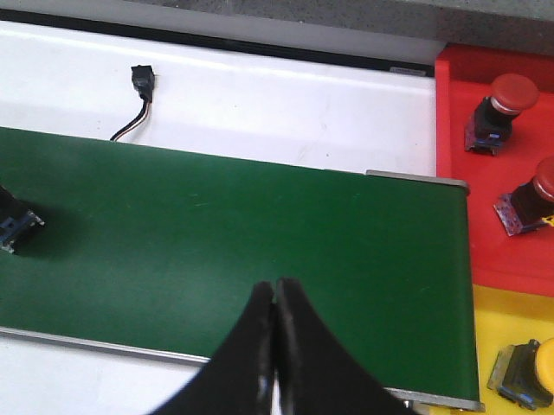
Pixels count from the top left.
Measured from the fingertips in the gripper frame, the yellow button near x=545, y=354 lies 163 millimeters right, 111 millimeters down and 117 millimeters forward.
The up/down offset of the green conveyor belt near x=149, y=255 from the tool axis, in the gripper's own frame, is 71 millimeters down.
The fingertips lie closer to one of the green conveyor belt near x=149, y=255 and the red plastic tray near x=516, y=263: the green conveyor belt.
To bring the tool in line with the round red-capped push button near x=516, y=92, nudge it right.
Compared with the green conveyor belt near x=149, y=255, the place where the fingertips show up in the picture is lower.
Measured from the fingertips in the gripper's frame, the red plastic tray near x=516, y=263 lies 200 millimeters right, 109 millimeters down and 226 millimeters forward.
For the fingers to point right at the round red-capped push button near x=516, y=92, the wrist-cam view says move up.
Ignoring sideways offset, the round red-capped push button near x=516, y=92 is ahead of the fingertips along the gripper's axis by 265 millimeters.
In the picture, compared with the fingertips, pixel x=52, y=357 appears lower.
